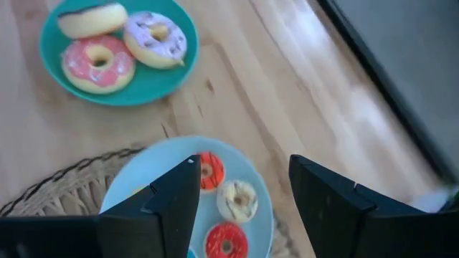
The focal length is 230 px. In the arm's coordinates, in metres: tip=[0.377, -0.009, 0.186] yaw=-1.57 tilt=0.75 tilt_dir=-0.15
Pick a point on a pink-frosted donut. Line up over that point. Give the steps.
Pink-frosted donut: pixel (98, 64)
Where the gripper would land: (215, 198)
Gap right in the image: about -0.156 m
Gap up in the image: about 0.161 m
Image right, in the arm's axes = (cos(yaw), sin(yaw)) = (cos(-1.57), sin(-1.57)) = (0.001, -1.000)
Image up, in the arm's axes = (-sin(yaw), cos(yaw)) = (1.000, 0.001)
Move = gap right * image right + gap up * image up = -0.156 * (0.001, -1.000) + 0.161 * (1.000, 0.001) = (0.161, 0.156) m
Target = tip + move = (0.377, -0.009) + (0.161, 0.156) = (0.538, 0.147) m
Distance to move = sqrt(0.161^2 + 0.156^2) = 0.224 m
Already lined up (within 0.02 m)? 0.224 >= 0.02, so no
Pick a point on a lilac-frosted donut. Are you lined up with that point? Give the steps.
Lilac-frosted donut: pixel (155, 37)
Where the gripper would land: (215, 198)
Gap right in the image: about -0.088 m
Gap up in the image: about 0.203 m
Image right, in the arm's axes = (cos(yaw), sin(yaw)) = (cos(-1.57), sin(-1.57)) = (0.001, -1.000)
Image up, in the arm's axes = (-sin(yaw), cos(yaw)) = (1.000, 0.001)
Move = gap right * image right + gap up * image up = -0.088 * (0.001, -1.000) + 0.203 * (1.000, 0.001) = (0.203, 0.088) m
Target = tip + move = (0.377, -0.009) + (0.203, 0.088) = (0.580, 0.079) m
Distance to move = sqrt(0.203^2 + 0.088^2) = 0.221 m
Lined up (within 0.02 m)? 0.221 >= 0.02, so no
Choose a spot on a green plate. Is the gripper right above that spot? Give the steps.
Green plate: pixel (143, 82)
Where the gripper would land: (215, 198)
Gap right in the image: about -0.102 m
Gap up in the image: about 0.152 m
Image right, in the arm's axes = (cos(yaw), sin(yaw)) = (cos(-1.57), sin(-1.57)) = (0.001, -1.000)
Image up, in the arm's axes = (-sin(yaw), cos(yaw)) = (1.000, 0.001)
Move = gap right * image right + gap up * image up = -0.102 * (0.001, -1.000) + 0.152 * (1.000, 0.001) = (0.152, 0.102) m
Target = tip + move = (0.377, -0.009) + (0.152, 0.102) = (0.529, 0.093) m
Distance to move = sqrt(0.152^2 + 0.102^2) = 0.183 m
Lined up (within 0.02 m)? 0.183 >= 0.02, so no
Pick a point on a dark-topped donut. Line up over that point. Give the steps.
Dark-topped donut: pixel (91, 17)
Where the gripper would land: (215, 198)
Gap right in the image: about -0.161 m
Gap up in the image: about 0.202 m
Image right, in the arm's axes = (cos(yaw), sin(yaw)) = (cos(-1.57), sin(-1.57)) = (0.001, -1.000)
Image up, in the arm's axes = (-sin(yaw), cos(yaw)) = (1.000, 0.001)
Move = gap right * image right + gap up * image up = -0.161 * (0.001, -1.000) + 0.202 * (1.000, 0.001) = (0.202, 0.161) m
Target = tip + move = (0.377, -0.009) + (0.202, 0.161) = (0.579, 0.152) m
Distance to move = sqrt(0.202^2 + 0.161^2) = 0.258 m
Already lined up (within 0.02 m)? 0.258 >= 0.02, so no
